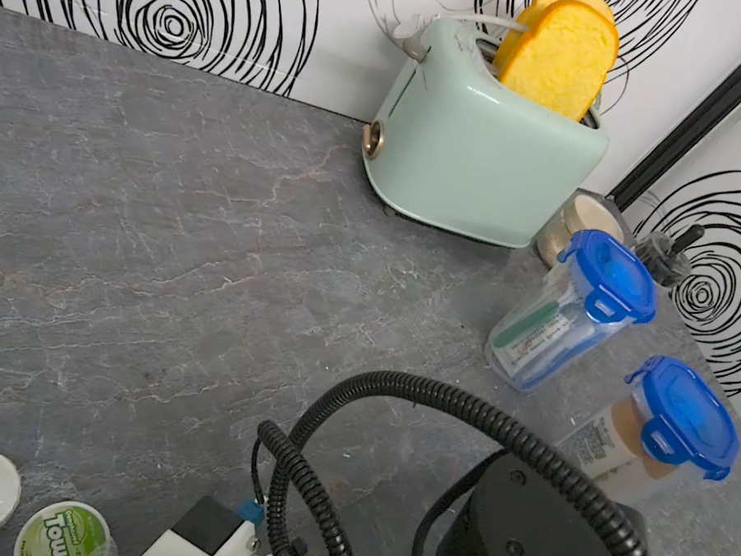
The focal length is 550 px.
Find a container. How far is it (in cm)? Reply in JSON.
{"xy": [595, 296], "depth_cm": 45.1}
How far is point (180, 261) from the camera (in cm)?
44.4
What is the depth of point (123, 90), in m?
0.516
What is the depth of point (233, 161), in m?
0.536
